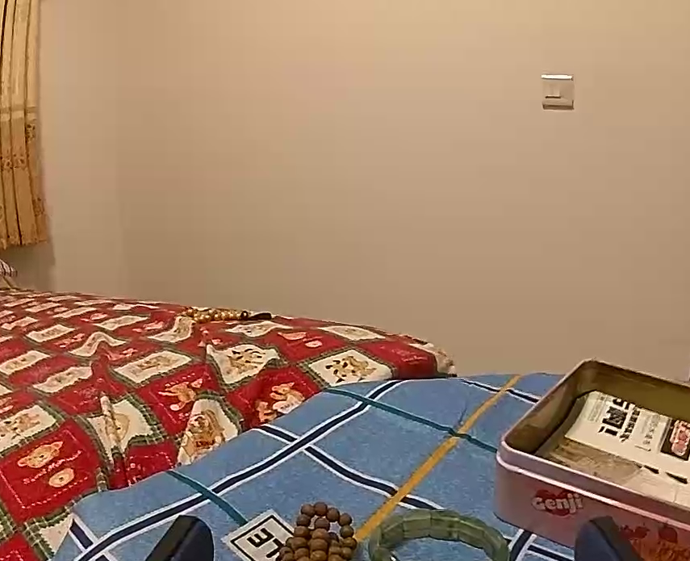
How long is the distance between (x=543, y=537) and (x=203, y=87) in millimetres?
1924

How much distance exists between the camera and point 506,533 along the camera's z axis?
0.229m

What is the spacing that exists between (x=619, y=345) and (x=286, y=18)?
4.853 ft

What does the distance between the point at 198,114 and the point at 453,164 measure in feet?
3.428

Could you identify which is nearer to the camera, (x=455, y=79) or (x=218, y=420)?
(x=218, y=420)

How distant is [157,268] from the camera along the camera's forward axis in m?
2.127

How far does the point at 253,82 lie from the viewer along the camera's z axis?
166.4cm

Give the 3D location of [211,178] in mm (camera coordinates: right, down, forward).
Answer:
(-514, -405, 1850)

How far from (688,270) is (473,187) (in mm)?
626

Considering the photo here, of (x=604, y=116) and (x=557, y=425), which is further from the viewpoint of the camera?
(x=604, y=116)

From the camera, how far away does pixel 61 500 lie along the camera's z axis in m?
0.274

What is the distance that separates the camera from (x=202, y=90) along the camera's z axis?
1.797m

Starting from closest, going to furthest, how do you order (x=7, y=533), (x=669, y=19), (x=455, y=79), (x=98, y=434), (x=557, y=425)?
(x=7, y=533), (x=557, y=425), (x=98, y=434), (x=669, y=19), (x=455, y=79)

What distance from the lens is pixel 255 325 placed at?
0.644m

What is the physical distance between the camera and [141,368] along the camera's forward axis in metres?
0.481

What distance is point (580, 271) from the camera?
122.6 centimetres

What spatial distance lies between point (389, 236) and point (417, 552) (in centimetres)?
132.3

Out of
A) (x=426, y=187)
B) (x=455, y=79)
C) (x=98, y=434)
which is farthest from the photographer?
(x=426, y=187)

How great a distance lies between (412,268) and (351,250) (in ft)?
0.709

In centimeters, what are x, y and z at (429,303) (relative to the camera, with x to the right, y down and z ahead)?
(25.3, 6.6, 147.9)

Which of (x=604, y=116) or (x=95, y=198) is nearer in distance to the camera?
(x=604, y=116)

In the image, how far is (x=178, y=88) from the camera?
1861 millimetres

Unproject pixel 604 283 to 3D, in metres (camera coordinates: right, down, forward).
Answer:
(0.681, -0.015, 1.196)
